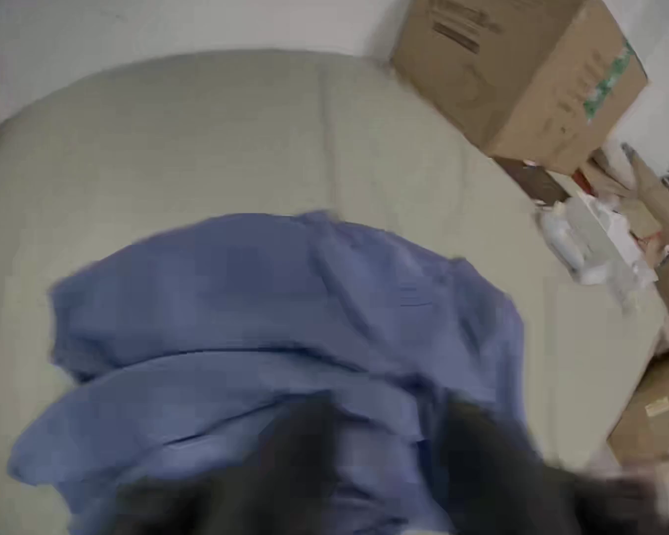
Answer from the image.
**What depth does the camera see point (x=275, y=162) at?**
38.7 cm

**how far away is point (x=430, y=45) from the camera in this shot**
65.0 cm

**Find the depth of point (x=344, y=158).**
42.1 cm

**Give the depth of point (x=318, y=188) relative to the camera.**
37.0 cm

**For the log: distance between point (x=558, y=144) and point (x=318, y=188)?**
71.3 cm

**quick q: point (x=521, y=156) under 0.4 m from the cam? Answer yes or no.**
No

